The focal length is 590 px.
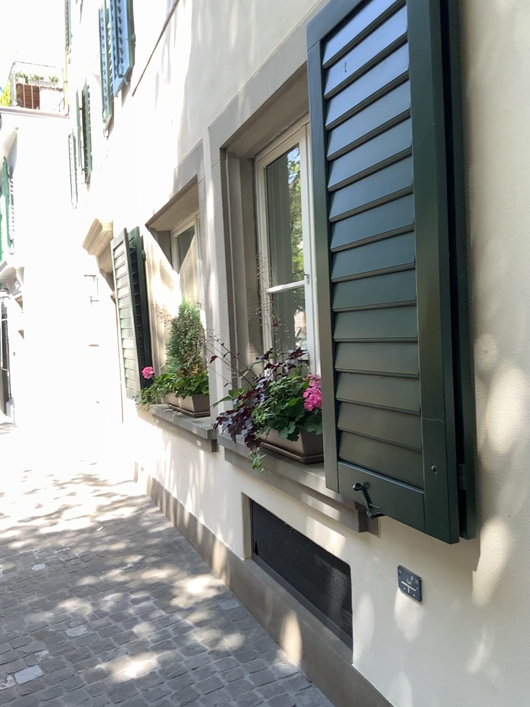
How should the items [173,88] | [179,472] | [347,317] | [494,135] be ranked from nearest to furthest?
[494,135] → [347,317] → [173,88] → [179,472]

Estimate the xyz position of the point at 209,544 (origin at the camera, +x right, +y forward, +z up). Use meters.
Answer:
(-0.35, 3.71, -1.21)

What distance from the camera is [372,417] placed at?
1706 millimetres

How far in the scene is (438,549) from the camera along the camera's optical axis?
64.6 inches

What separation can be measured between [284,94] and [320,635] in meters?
2.21

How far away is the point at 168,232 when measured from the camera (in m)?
4.76

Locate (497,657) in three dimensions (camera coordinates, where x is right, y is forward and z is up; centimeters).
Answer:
(57, 144, -75)

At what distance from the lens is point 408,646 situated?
5.83 feet

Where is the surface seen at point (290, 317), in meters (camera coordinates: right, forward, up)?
(0.12, 3.06, 0.18)

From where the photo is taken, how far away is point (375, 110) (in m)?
1.62

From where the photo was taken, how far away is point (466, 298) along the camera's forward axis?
1.46 metres

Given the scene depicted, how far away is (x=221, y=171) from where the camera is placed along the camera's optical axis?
3.14m

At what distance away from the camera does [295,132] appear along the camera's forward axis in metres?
2.65

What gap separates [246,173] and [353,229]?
1560 millimetres

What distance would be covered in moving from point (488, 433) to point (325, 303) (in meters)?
0.68

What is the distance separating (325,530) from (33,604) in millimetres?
2025

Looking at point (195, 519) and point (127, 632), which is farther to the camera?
point (195, 519)

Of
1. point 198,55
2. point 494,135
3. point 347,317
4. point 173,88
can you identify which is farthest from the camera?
point 173,88

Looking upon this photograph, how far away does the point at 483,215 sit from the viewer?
1.40 m

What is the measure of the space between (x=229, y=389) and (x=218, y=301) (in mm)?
601

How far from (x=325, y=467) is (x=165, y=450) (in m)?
3.04

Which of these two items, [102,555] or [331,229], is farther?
[102,555]
